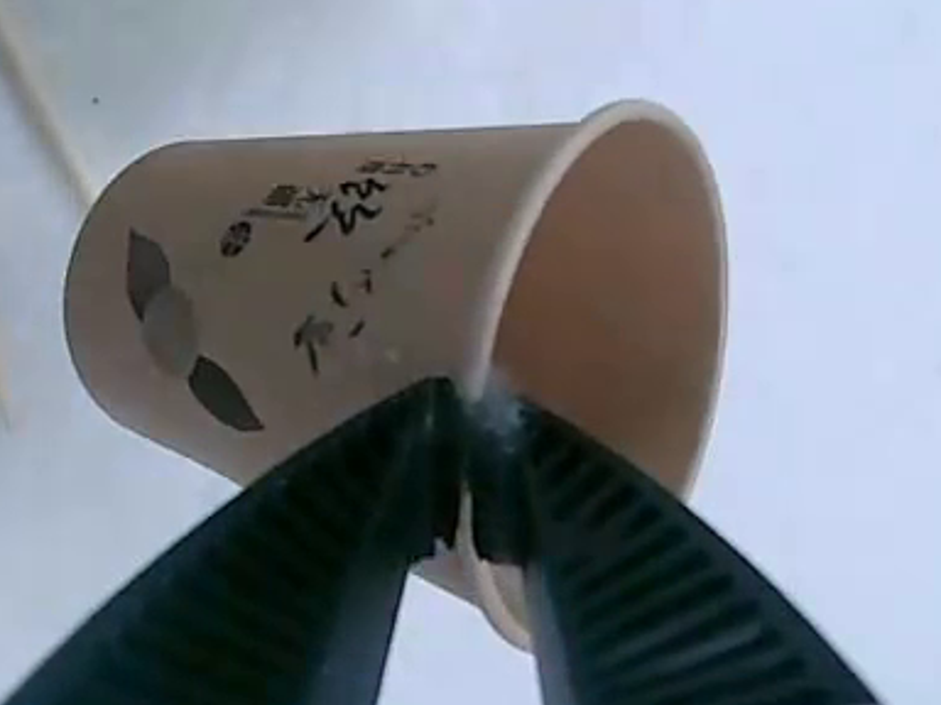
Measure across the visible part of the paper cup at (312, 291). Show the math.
Real size ≈ 11.2 cm
Edge pixels: (67, 286), (723, 301)
Size in the image = √((723 - 67)² + (301 - 286)²) = 656 px
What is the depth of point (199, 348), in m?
0.169
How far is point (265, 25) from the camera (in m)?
0.274
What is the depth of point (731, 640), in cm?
9.2
